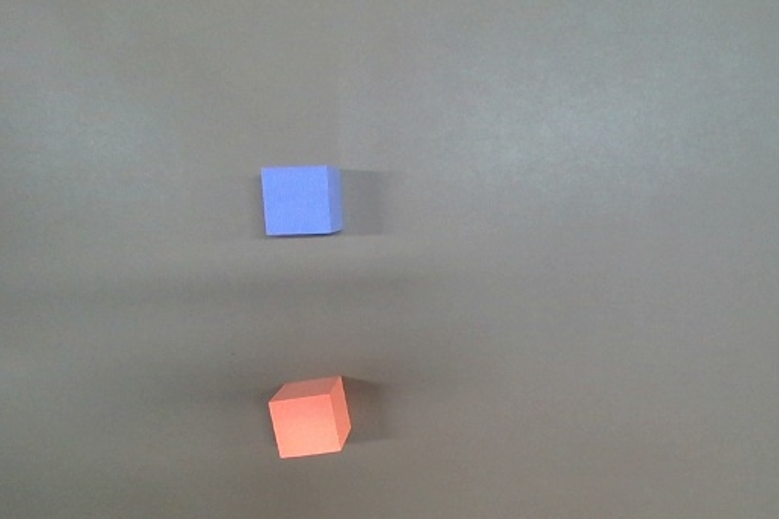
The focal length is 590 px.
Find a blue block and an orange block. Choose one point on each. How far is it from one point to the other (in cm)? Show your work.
Blue block: at (301, 195), depth ≈ 52.3 cm
Orange block: at (307, 408), depth ≈ 57.0 cm
Difference in the image plane ≈ 19.8 cm
Depth difference = 57.0 - 52.3 = 4.7 cm
Straight-line distance = √(difference in the image plane² + depth difference²) = √(19.8² + 4.7²) = 20.4 cm
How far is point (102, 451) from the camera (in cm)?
64.8
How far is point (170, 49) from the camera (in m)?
0.556
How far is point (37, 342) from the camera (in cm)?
62.3
